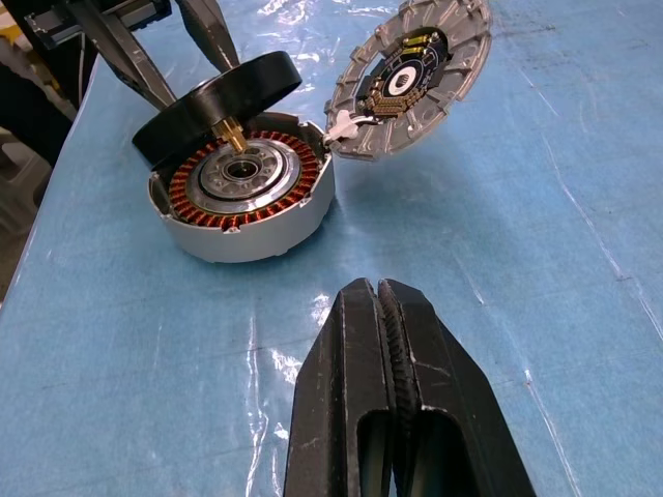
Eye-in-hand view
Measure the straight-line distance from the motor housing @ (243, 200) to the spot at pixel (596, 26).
33.1cm.
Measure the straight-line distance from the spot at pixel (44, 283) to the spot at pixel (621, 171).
32.2cm.
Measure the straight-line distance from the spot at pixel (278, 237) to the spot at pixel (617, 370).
15.2cm.
